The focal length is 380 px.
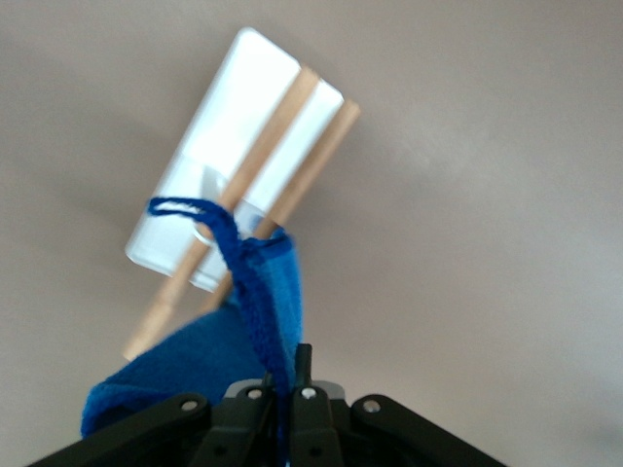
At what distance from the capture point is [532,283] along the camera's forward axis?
531 millimetres

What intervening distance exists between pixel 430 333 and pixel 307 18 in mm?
422

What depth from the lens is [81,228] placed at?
357 mm

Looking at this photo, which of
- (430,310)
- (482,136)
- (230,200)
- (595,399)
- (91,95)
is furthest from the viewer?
(595,399)

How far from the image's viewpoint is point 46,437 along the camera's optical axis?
0.470m

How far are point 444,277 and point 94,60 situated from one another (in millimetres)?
437

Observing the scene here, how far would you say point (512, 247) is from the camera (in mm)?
489

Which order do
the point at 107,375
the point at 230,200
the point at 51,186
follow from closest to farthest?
the point at 230,200
the point at 51,186
the point at 107,375

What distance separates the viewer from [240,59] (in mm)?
315

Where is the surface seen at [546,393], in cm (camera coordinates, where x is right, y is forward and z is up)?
(42.2, 67.9, -28.3)

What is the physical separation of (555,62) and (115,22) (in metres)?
0.410

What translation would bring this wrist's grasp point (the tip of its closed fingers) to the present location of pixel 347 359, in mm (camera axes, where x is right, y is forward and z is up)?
(55, 356, -106)

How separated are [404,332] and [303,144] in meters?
0.303

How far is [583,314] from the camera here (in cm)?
59.1

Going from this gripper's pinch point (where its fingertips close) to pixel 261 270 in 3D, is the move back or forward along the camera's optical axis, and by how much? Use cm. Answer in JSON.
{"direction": "back", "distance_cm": 2.5}

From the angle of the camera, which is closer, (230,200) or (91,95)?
(230,200)

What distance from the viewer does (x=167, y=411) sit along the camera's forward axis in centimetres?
10.7

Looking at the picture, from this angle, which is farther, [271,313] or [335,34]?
[335,34]

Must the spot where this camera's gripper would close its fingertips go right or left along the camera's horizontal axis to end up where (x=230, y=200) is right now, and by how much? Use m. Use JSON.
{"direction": "left", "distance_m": 0.044}

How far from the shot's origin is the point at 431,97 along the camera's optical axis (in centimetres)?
37.1

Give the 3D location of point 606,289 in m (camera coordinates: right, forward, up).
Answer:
(0.449, 0.574, -0.080)

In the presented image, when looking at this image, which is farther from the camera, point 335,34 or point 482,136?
point 482,136

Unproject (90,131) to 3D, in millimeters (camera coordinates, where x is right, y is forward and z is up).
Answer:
(-192, 320, 91)

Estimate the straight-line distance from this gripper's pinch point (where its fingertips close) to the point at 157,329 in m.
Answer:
0.155

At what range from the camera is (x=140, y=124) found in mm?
325

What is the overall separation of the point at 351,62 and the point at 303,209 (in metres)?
0.149

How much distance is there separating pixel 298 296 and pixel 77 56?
277 mm
